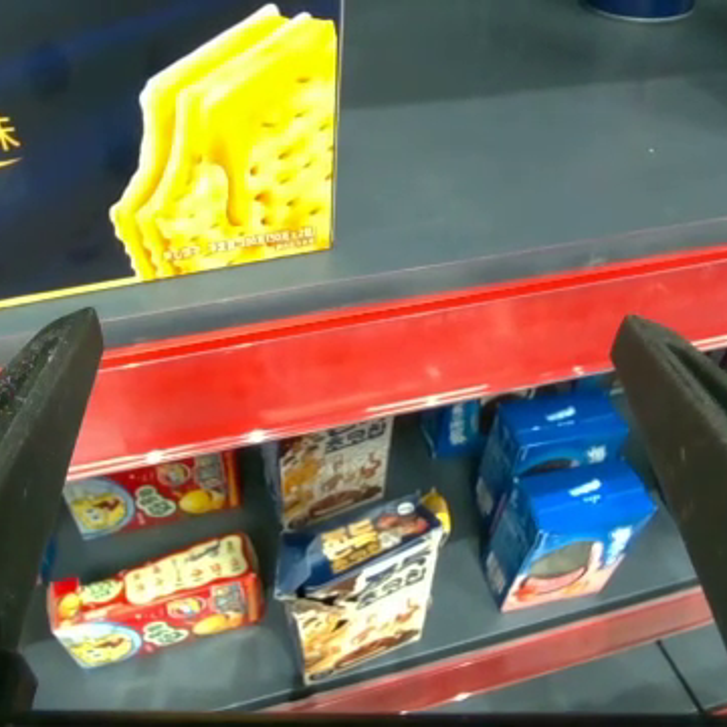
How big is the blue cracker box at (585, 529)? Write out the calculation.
Actual span ≈ 13.0 cm
Endpoints: (485, 549), (651, 516)
Span in pixels = √((651 − 485)² + (549 − 516)²) = 169 px
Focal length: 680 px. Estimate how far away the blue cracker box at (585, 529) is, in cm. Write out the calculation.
Distance = focal length × actual span / span in pixels = 680 × 13.0 / 169 = 52.3 cm
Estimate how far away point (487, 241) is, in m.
0.233
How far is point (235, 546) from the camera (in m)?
0.509
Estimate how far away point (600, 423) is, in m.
0.539
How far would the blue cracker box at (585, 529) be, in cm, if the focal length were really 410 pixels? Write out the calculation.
Distance = focal length × actual span / span in pixels = 410 × 13.0 / 169 = 31.5 cm
